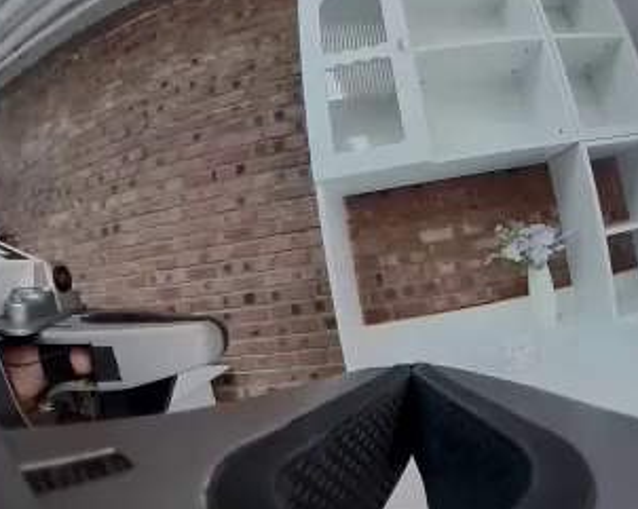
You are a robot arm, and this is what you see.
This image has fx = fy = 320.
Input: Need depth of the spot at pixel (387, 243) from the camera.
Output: 1.08 meters
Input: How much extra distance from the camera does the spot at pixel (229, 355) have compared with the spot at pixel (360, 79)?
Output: 0.51 meters
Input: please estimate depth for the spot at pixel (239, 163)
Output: 1.24 meters
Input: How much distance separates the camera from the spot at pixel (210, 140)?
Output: 1.28 meters
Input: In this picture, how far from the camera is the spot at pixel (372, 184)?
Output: 0.91 meters
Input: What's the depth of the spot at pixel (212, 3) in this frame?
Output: 1.30 meters
